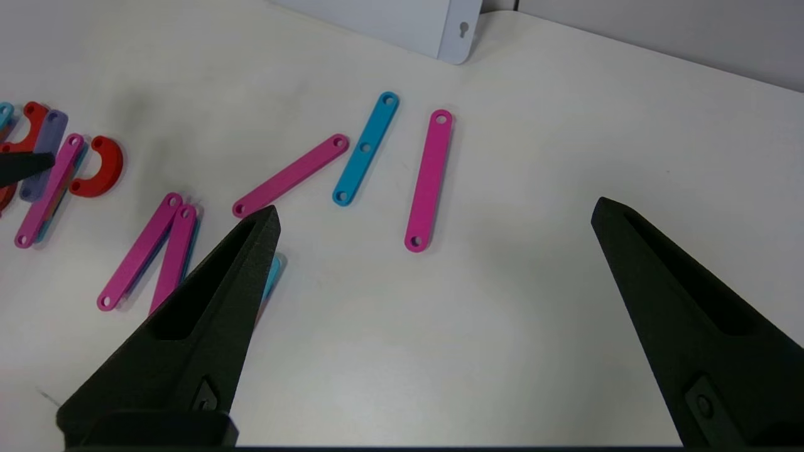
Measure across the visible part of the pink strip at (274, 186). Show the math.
Physical size: about 13.3 cm
Endpoints: (234, 215), (347, 137)
Size in pixels = sqrt((347 - 234)^2 + (215 - 137)^2) = 137 px
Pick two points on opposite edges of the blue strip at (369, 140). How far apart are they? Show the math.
Physical size: about 11.9 cm
Endpoints: (339, 204), (393, 92)
Size in pixels = sqrt((393 - 339)^2 + (204 - 92)^2) = 124 px
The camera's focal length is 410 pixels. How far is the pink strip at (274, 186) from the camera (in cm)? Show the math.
Depth = focal length * physical size / size in pixels = 410 * 13.3 / 137 = 39.8 cm
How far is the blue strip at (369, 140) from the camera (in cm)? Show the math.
Depth = focal length * physical size / size in pixels = 410 * 11.9 / 124 = 39.3 cm
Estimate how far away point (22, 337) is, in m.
0.404
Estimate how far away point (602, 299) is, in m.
0.329
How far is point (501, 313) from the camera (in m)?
0.338
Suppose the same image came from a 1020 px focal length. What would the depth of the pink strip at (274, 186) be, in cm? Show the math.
Depth = focal length * physical size / size in pixels = 1020 * 13.3 / 137 = 99.0 cm
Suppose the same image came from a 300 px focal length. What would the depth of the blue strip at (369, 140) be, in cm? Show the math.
Depth = focal length * physical size / size in pixels = 300 * 11.9 / 124 = 28.8 cm
